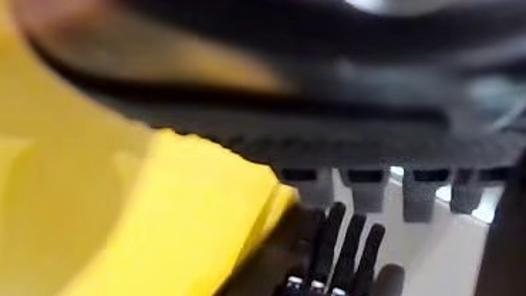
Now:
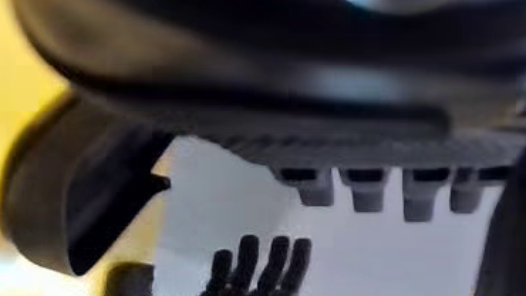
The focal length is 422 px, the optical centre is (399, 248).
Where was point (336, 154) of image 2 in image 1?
on the gripper
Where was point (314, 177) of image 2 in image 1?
on the gripper
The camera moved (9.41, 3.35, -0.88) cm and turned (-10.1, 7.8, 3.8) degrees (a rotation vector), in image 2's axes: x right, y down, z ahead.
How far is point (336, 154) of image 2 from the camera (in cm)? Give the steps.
Match in image 1: it moves with the camera, so can't triangulate
Depth by eye ≈ 7.2 cm
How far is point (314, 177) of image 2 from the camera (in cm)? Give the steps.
Match in image 1: it moves with the camera, so can't triangulate
Depth by eye ≈ 9.5 cm
